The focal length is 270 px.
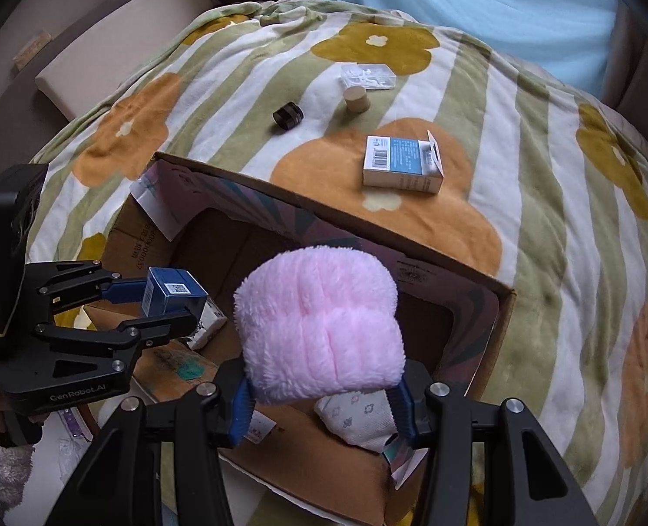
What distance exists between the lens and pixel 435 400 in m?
0.07

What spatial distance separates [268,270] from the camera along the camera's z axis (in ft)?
0.30

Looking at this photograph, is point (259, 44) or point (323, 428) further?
point (259, 44)

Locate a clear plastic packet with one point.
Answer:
(368, 75)

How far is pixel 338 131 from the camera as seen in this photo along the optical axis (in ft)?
1.06

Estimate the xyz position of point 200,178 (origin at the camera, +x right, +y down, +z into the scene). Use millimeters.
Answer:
(-103, -72, 199)

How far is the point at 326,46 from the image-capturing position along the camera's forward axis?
42.7cm

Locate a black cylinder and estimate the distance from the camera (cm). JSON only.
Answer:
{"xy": [288, 116], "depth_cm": 32.6}

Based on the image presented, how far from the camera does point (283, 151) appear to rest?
1.043ft

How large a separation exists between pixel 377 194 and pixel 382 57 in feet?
1.15

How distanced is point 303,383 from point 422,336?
0.16 m

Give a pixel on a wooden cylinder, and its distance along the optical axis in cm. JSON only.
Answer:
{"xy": [356, 98], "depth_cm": 31.4}

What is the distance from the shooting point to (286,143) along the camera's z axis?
325 mm

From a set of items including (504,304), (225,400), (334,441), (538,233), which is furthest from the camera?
(538,233)

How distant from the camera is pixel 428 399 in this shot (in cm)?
7.0

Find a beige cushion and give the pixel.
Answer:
(117, 60)

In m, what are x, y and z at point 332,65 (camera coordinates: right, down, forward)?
(0.016, -0.356, 0.383)

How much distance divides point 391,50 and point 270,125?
0.32 meters

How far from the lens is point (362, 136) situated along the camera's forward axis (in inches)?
12.41

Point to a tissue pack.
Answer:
(206, 322)

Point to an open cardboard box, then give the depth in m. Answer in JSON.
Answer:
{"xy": [485, 317], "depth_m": 0.140}

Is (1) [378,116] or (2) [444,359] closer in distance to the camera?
(2) [444,359]

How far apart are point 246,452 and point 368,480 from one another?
81mm
